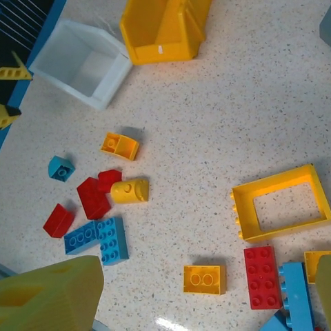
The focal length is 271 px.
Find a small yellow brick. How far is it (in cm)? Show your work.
Location: (205, 279)
Opposite edges: (183, 279), (225, 279)
Size in pixels = 225 - 183 = 42 px
Physical size ~ 5.1 cm
Distance = focal length * physical size / size in pixels = 271 * 5.1 / 42 = 32.9 cm
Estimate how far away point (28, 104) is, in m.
0.622
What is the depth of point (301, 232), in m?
0.306
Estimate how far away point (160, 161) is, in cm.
41.7
